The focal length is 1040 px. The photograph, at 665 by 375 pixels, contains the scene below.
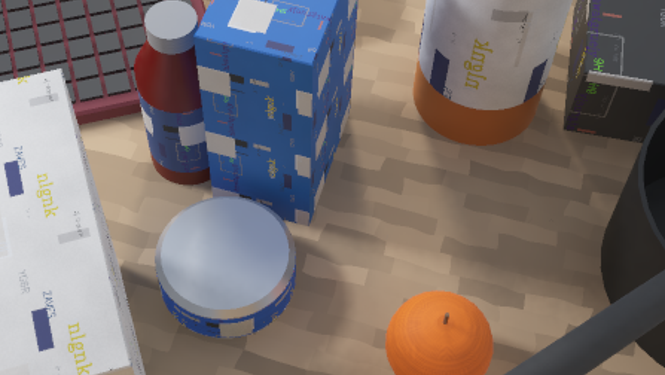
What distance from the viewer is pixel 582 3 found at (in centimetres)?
74.1

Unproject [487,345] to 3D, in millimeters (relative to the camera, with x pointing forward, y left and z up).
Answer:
(584, -87, -89)

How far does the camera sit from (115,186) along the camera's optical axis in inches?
27.05

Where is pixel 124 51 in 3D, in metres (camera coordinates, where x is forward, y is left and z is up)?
(0.733, 0.147, 0.096)

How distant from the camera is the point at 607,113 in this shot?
0.701 m

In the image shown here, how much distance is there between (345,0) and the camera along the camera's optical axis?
58.8 centimetres

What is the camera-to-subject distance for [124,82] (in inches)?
28.10

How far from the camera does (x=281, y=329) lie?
0.634m

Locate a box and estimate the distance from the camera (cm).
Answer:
(278, 64), 54.6 cm

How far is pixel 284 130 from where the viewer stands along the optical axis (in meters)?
0.593

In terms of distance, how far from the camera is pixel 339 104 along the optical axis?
0.670 m

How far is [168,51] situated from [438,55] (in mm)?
176
